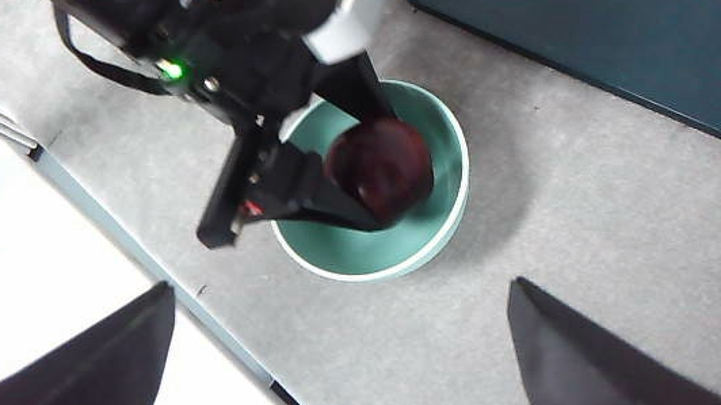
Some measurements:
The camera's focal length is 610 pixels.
Prompt: how far r the fingers from the plum at (380, 161)
A. 195 millimetres
B. 297 millimetres
Response: A

